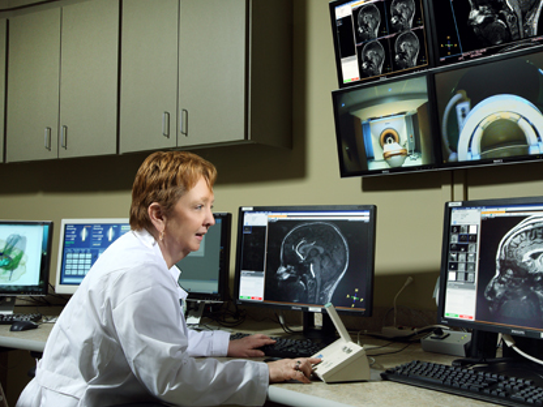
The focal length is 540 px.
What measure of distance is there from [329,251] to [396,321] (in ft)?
1.44

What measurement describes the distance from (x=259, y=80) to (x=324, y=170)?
0.48 meters

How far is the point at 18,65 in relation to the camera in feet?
9.85

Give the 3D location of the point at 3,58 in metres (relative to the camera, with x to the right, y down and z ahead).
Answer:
(-1.46, -0.80, 3.04)

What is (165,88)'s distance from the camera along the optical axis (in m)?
2.50

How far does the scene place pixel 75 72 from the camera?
282 cm

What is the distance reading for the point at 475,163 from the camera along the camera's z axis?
1.82 meters

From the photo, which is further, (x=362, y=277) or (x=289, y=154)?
(x=289, y=154)

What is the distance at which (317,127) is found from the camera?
2.38 meters

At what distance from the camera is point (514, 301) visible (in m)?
1.37

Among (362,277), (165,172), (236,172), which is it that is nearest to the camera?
(165,172)

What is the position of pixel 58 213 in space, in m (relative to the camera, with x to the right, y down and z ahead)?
(-1.27, 0.06, 3.29)

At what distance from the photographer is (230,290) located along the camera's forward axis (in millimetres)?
2621

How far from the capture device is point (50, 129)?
2.89 meters

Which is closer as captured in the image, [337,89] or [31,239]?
[337,89]

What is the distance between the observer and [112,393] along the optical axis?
4.15 feet

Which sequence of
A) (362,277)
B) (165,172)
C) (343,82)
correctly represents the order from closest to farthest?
(165,172) → (362,277) → (343,82)

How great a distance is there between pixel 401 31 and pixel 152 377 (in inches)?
59.1

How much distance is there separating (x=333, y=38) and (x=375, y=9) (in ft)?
0.76

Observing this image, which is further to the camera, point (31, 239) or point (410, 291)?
point (31, 239)

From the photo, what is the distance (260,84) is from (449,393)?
4.97ft

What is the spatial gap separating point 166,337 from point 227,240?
107cm

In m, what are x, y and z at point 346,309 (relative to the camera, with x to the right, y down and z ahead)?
(0.25, 0.35, 1.76)
